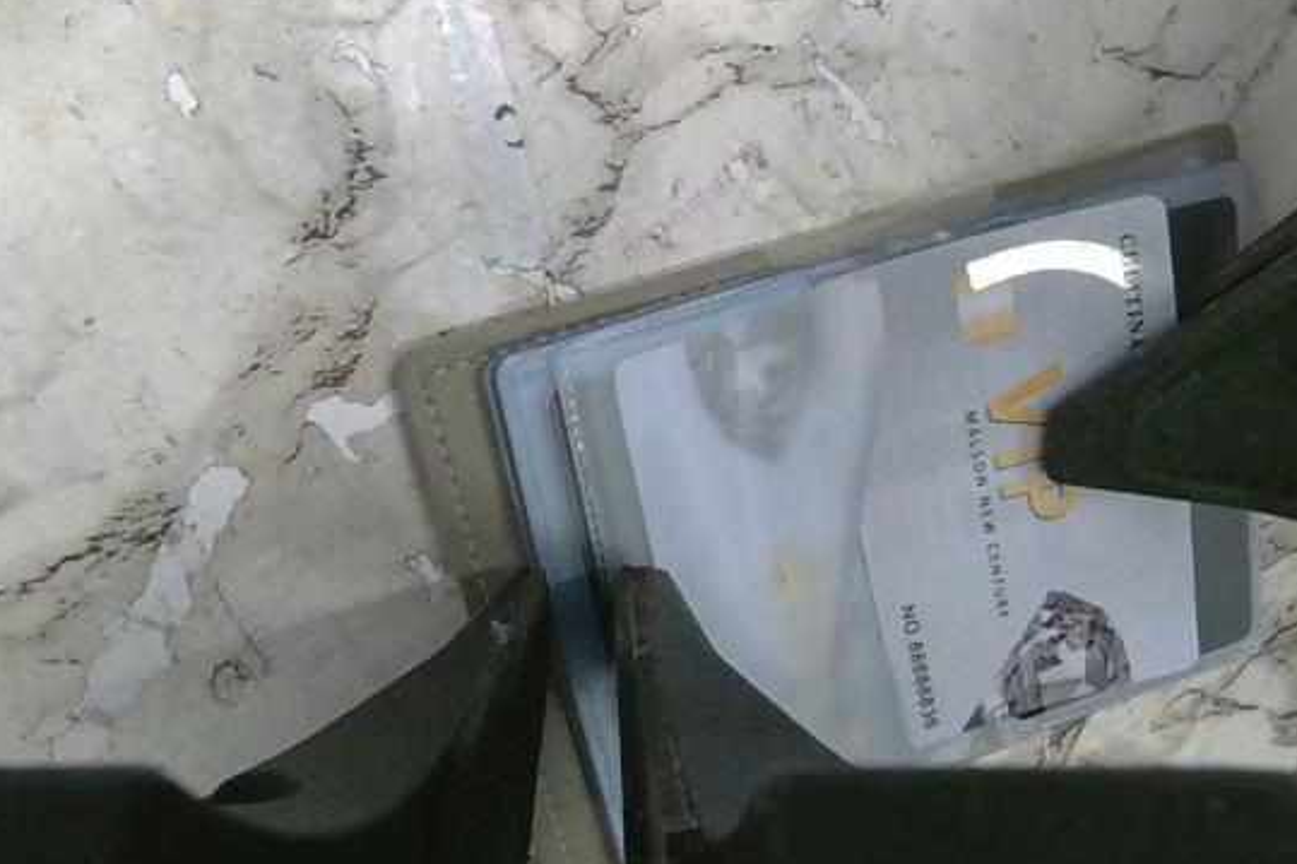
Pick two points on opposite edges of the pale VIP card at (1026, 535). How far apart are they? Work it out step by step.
Real size ≈ 8.3 cm
Edges: (1004, 232), (1039, 712)
Apparent size = sqrt((1039 - 1004)^2 + (712 - 232)^2) = 481 px
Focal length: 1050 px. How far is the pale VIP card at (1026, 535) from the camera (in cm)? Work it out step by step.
Distance = focal length * real size / apparent size = 1050 * 8.3 / 481 = 18.1 cm
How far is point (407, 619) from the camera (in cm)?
14.8
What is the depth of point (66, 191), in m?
0.12
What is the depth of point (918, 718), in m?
0.17
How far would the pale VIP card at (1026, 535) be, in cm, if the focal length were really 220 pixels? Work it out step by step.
Distance = focal length * real size / apparent size = 220 * 8.3 / 481 = 3.8 cm
